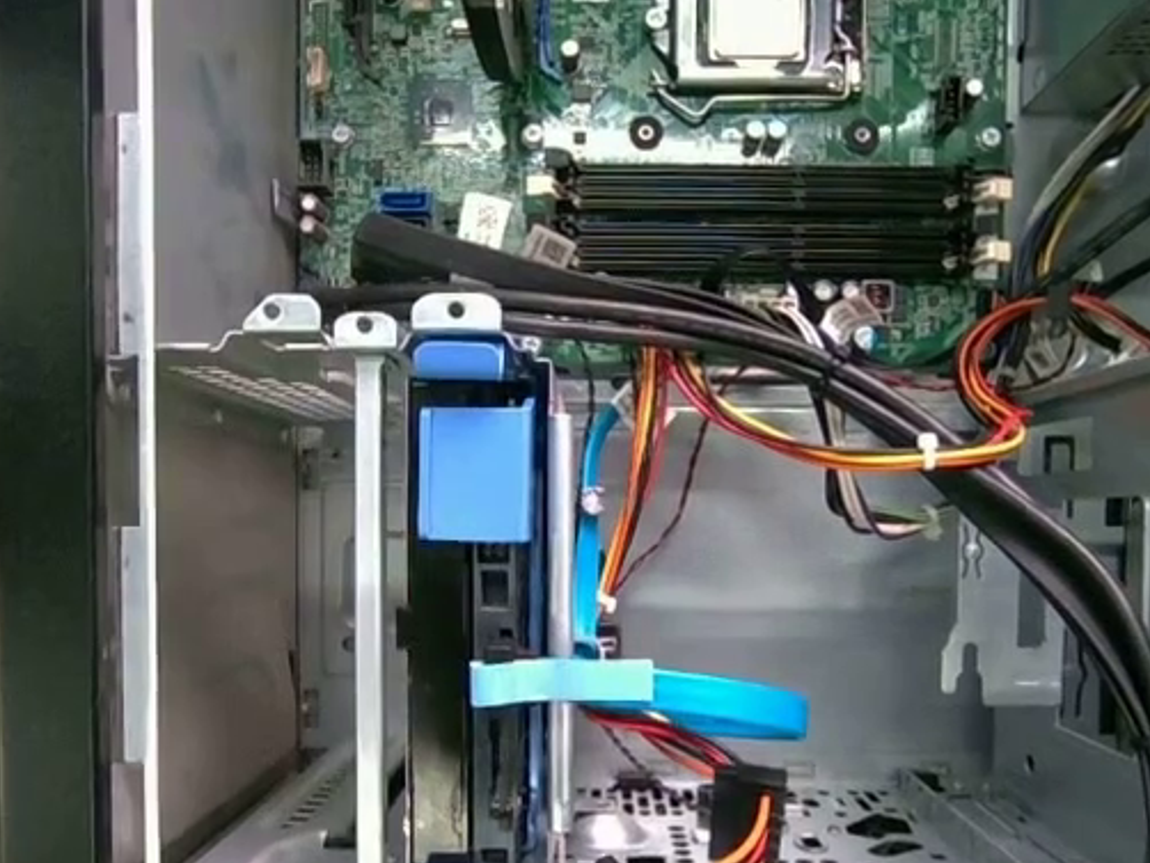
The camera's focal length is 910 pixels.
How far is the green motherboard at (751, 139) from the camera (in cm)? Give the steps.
Real size ≈ 24.2 cm
Edges: (303, 139), (1004, 139)
Size in pixels = 1004 − 303 = 701 px
Distance = focal length × real size / size in pixels = 910 × 24.2 / 701 = 31.4 cm
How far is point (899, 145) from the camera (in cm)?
31.4
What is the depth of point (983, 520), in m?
0.236
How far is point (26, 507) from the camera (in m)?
0.162
